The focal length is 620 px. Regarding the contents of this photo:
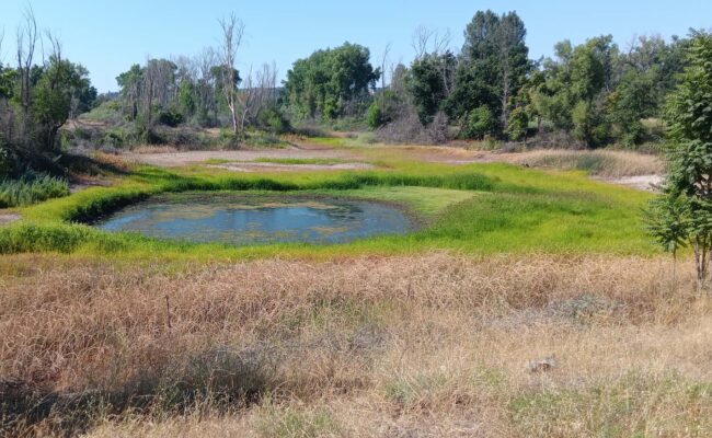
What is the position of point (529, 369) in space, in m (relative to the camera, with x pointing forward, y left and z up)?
(5.69, -1.58, -1.37)

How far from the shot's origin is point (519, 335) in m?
7.39

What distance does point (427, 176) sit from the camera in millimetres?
28688

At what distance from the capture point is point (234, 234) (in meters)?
17.0

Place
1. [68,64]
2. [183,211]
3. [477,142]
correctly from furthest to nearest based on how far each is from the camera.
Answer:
1. [477,142]
2. [68,64]
3. [183,211]

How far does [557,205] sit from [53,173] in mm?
18848

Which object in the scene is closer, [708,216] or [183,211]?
[708,216]

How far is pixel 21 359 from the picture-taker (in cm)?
707

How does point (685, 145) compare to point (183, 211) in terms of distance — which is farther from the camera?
point (183, 211)

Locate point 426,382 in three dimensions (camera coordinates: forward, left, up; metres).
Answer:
(5.12, -0.58, -1.34)

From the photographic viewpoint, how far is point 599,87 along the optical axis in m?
45.9

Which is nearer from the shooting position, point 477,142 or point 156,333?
point 156,333

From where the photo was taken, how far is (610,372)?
5320 mm

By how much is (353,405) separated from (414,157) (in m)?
39.1

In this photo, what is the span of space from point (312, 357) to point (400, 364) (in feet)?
3.35

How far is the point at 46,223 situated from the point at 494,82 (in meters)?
44.8

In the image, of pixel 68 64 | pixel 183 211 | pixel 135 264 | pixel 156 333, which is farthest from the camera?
pixel 68 64

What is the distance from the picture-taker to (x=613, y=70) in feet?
206

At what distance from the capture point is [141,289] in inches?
381

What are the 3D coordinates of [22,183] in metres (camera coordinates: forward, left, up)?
(20.06, 10.72, 1.14)

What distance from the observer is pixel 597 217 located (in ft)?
60.5

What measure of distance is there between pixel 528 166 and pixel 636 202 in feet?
42.6

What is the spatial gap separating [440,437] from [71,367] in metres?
4.62
